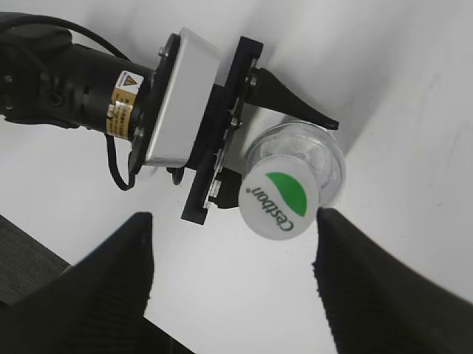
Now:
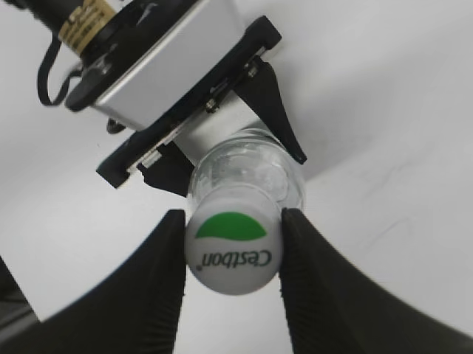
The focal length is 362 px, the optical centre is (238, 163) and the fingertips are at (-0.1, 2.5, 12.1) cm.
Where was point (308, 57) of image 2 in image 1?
[298, 45]
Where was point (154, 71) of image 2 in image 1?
[173, 116]
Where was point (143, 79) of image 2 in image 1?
[167, 126]
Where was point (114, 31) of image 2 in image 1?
[140, 108]
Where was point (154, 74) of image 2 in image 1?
[173, 119]
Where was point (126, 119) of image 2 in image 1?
[172, 160]
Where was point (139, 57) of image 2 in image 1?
[158, 113]
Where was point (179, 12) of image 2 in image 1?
[170, 68]
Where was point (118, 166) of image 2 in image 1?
[194, 206]
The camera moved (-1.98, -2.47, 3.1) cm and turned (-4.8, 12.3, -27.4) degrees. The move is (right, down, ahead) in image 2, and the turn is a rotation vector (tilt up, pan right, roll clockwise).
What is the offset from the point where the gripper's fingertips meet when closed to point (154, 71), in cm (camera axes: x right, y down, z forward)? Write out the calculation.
In image 1: (173, 116)
Lens distortion: small
With the camera's turn undone = (173, 116) rotated by (4.8, -12.3, 27.4) degrees = (129, 36)
Parallax in y = 36 - 71 = -35 px
Pixels from centre = 36 - 163 = -127 px
Depth = (focal length * move down - pixels from centre * move ahead) / parallax = (362 * (-2.47) - (-127) * 3.1) / (-35) = (-894.14 - (-393.7)) / (-35) = -500.44 / (-35) = 14.3 cm
Right of the camera = (x - centre x) * depth / focal length = (154 - 238) * 14.3 / 362 = -3.3 cm
Down from the camera = (y - centre y) * depth / focal length = (71 - 163) * 14.3 / 362 = -3.6 cm
Offset = (right, down, depth) - fingertips = (-3.3, -3.6, 14.3) - (-0.1, 2.5, 12.1) = (-3.2, -6.1, 2.2) cm
Between the fingers? no
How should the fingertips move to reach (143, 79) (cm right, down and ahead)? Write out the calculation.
In image 1: (167, 126)
Lens distortion: small
With the camera's turn undone = (167, 126) rotated by (4.8, -12.3, 27.4) degrees = (118, 43)
Parallax in y = 43 - 79 = -36 px
Pixels from centre = 43 - 163 = -120 px
Depth = (focal length * move down - pixels from centre * move ahead) / parallax = (362 * (-2.47) - (-120) * 3.1) / (-36) = (-894.14 - (-372)) / (-36) = -522.14 / (-36) = 14.5 cm
Right of the camera = (x - centre x) * depth / focal length = (143 - 238) * 14.5 / 362 = -3.8 cm
Down from the camera = (y - centre y) * depth / focal length = (79 - 163) * 14.5 / 362 = -3.4 cm
Offset = (right, down, depth) - fingertips = (-3.8, -3.4, 14.5) - (-0.1, 2.5, 12.1) = (-3.7, -5.9, 2.4) cm
Between the fingers? no
